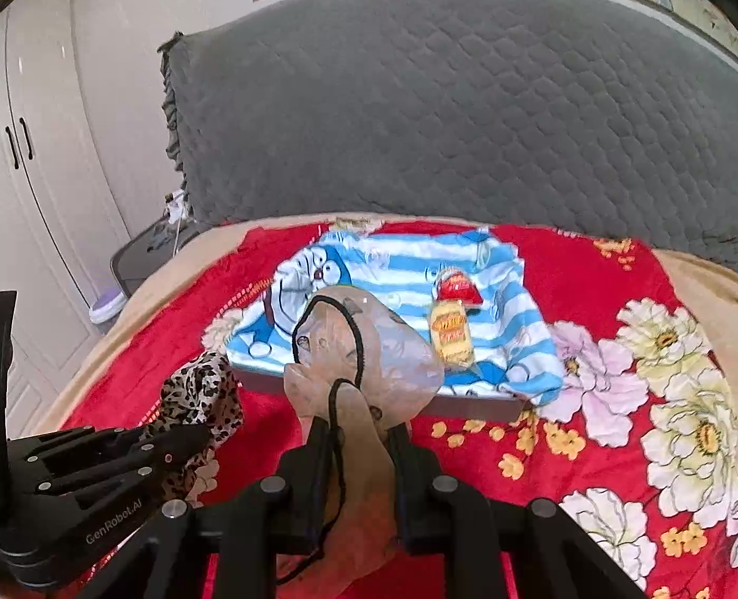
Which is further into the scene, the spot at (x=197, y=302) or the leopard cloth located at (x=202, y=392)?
The spot at (x=197, y=302).

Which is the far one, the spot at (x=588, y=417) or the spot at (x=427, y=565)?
The spot at (x=588, y=417).

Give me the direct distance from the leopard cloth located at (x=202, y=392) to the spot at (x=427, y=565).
19.4 centimetres.

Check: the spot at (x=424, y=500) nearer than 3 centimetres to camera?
No.

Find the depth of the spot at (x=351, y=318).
11.0 centimetres.

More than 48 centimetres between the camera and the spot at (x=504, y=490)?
No.

